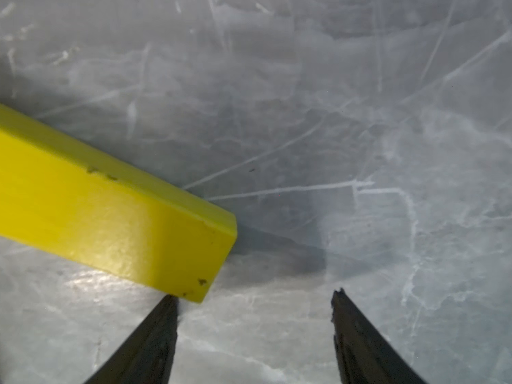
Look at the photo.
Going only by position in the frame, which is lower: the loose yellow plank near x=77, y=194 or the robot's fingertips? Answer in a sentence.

In the frame, the robot's fingertips appear lower than the loose yellow plank near x=77, y=194.

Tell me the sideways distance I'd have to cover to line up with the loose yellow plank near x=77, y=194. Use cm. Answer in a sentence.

Seen from the wrist camera, the loose yellow plank near x=77, y=194 is offset from the fingertips by 5.2 cm to the left.

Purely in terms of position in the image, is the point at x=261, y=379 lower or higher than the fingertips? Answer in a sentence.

The point at x=261, y=379 is lower in the image.

